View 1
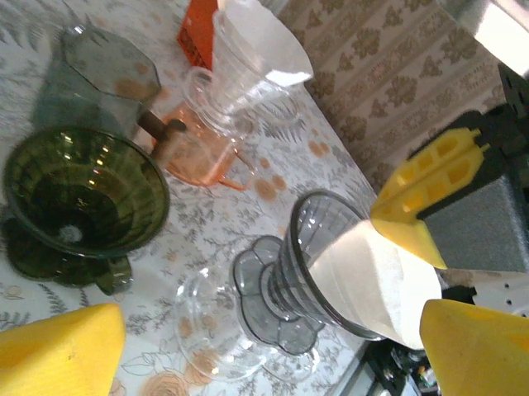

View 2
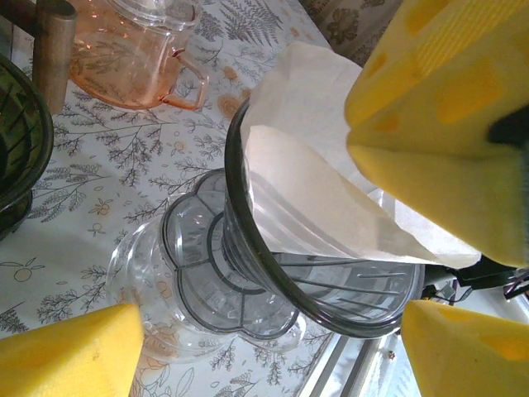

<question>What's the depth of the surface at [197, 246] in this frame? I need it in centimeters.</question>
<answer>16.2cm</answer>
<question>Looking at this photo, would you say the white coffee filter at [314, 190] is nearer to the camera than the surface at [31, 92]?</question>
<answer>yes</answer>
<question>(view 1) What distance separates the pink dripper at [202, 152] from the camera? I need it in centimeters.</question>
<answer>35.8cm</answer>
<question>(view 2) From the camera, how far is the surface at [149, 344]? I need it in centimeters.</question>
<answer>22.2cm</answer>
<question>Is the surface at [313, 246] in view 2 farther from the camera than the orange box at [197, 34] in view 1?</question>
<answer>no</answer>
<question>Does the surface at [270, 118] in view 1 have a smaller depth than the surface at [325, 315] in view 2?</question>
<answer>no</answer>
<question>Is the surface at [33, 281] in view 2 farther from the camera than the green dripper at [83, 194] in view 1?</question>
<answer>no</answer>
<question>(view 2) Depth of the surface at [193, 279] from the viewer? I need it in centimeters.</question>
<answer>15.3cm</answer>
